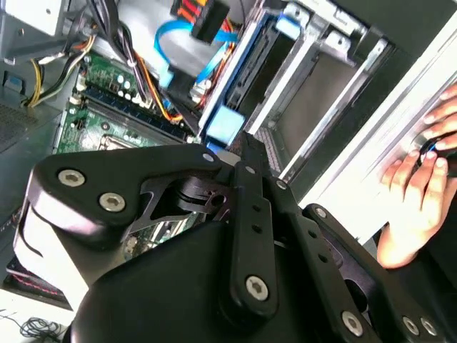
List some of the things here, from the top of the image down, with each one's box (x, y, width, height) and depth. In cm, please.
- black cable: [87, 0, 61, 102], 21.9 cm
- black cable: [62, 6, 25, 48], 25.3 cm
- black cable: [39, 51, 45, 48], 33.5 cm
- green motherboard: [86, 54, 66, 55], 34.0 cm
- green motherboard: [55, 106, 106, 48], 37.7 cm

